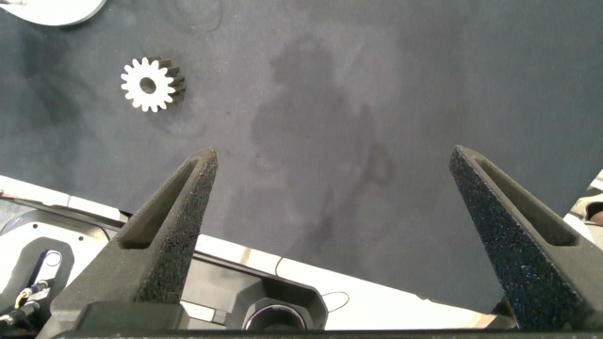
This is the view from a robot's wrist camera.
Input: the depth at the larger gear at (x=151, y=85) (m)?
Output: About 0.297m.
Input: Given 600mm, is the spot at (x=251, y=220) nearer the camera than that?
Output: Yes.
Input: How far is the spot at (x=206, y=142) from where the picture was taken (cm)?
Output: About 33.6cm.
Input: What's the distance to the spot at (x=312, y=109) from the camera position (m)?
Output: About 0.323m.
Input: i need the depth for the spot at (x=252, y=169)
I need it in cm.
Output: About 34.8cm.
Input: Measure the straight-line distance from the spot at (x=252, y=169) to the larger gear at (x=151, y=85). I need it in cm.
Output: About 13.2cm.
